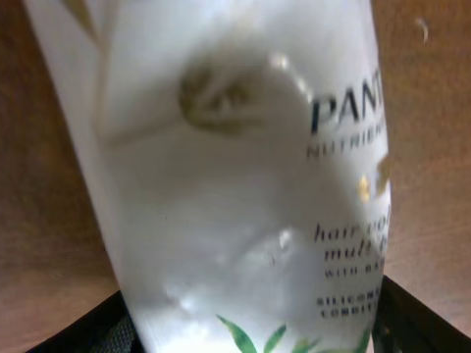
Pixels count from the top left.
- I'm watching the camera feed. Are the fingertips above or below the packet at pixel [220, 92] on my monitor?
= below
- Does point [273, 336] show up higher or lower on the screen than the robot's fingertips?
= lower
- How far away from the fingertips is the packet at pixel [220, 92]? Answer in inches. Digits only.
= 2.4
